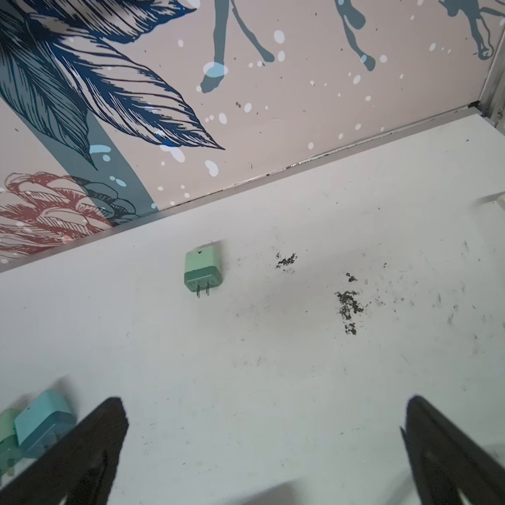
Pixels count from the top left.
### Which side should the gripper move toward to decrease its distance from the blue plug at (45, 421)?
left

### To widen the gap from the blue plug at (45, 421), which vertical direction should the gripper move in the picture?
up

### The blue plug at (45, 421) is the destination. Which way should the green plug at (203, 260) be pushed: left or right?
left

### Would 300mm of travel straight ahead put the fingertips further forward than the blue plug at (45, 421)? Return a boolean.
True

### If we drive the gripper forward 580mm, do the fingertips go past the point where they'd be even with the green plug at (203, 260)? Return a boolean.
True

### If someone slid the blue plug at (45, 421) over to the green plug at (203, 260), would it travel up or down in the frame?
up

